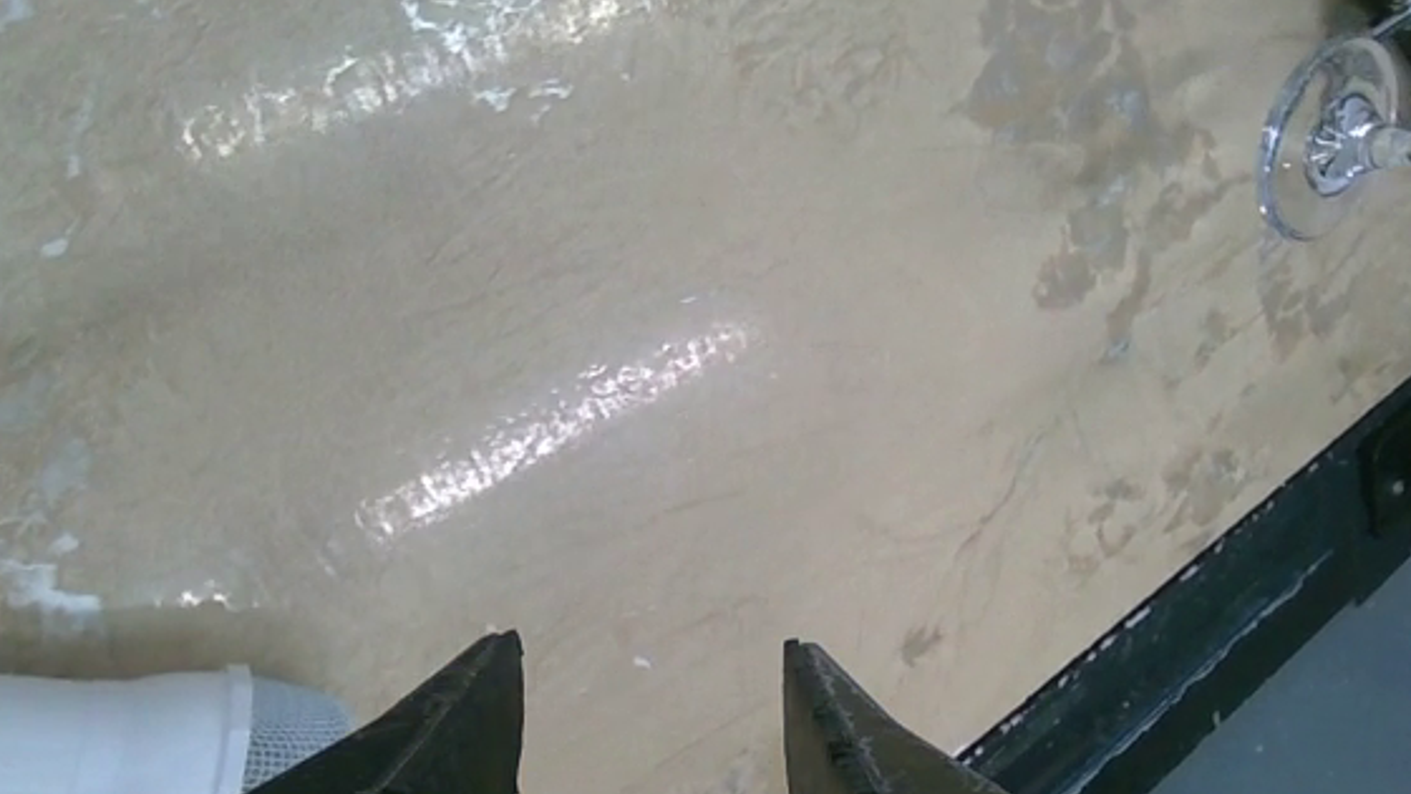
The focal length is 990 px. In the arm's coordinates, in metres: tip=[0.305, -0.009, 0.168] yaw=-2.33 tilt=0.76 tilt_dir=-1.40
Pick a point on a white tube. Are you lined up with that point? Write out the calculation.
White tube: at (119, 765)
Going straight down, the gripper lands at: (400, 460)
Offset right in the image ~ -0.077 m
Offset up in the image ~ -0.054 m
Image right, in the arm's axes = (cos(yaw), sin(yaw)) = (cos(-2.33), sin(-2.33)) = (-0.688, -0.725)
Image up, in the arm's axes = (-sin(yaw), cos(yaw)) = (0.725, -0.688)
Move = offset right * image right + offset up * image up = -0.077 * (-0.688, -0.725) + (-0.054) * (0.725, -0.688) = (0.014, 0.093) m
Target = tip + move = (0.305, -0.009) + (0.014, 0.093) = (0.319, 0.084) m
Length of the move = sqrt(0.014**2 + 0.093**2) = 0.094 m
Lined up (within 0.02 m)? 0.094 >= 0.02, so no
